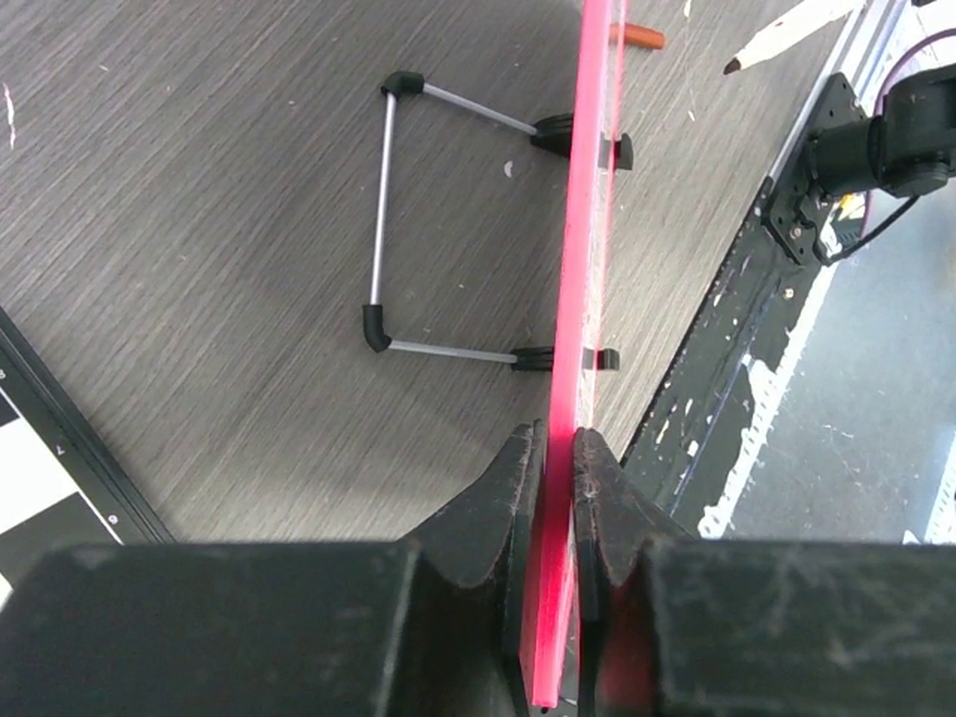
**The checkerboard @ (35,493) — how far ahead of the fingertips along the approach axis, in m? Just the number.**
0.040

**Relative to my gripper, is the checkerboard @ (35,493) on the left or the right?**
left

